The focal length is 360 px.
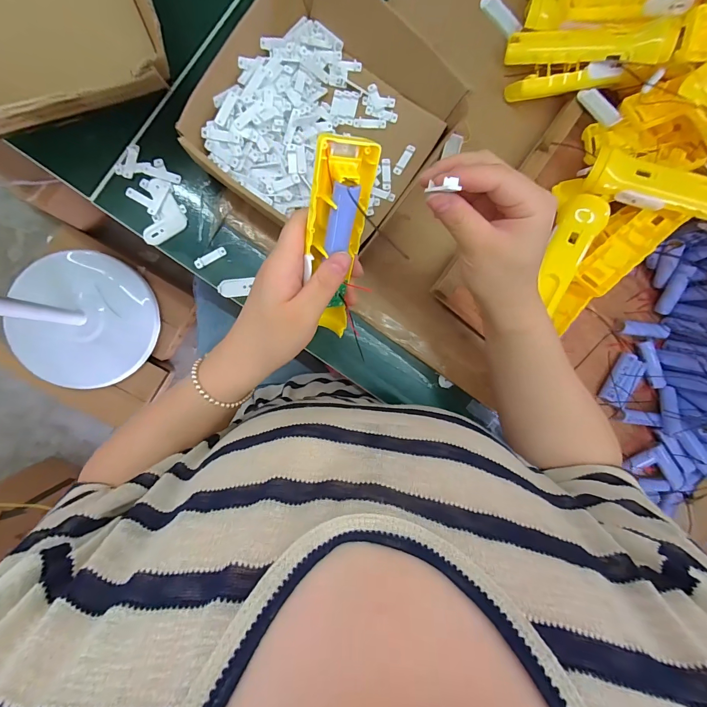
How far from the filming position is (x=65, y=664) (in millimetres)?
149

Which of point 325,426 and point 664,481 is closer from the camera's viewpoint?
point 325,426

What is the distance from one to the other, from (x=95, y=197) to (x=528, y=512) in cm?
50.2

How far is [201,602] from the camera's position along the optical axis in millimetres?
166

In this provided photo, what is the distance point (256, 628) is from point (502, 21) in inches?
24.35

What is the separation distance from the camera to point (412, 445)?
0.25 metres

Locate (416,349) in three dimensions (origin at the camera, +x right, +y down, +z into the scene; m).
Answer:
(0.078, -0.004, 0.446)

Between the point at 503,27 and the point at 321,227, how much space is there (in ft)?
1.29

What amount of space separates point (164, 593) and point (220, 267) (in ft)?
1.07

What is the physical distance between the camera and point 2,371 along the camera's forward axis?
3.326ft

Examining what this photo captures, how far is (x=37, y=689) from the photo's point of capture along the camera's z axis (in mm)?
141

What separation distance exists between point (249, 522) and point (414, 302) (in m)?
0.32

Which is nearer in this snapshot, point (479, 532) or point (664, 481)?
point (479, 532)

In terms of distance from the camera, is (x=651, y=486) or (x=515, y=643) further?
(x=651, y=486)

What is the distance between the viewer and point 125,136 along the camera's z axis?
390 millimetres

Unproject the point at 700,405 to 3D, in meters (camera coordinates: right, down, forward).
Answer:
(0.411, 0.062, 0.423)

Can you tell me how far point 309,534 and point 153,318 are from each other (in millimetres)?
993

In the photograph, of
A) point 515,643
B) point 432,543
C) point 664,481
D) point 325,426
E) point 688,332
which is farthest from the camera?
point 664,481

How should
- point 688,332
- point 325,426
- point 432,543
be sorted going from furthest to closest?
point 688,332 → point 325,426 → point 432,543

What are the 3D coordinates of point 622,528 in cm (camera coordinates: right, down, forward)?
(18.2, 11.8, 24.2)

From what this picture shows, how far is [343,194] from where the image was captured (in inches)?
9.38

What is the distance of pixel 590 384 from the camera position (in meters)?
0.46

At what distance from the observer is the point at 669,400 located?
0.46 m
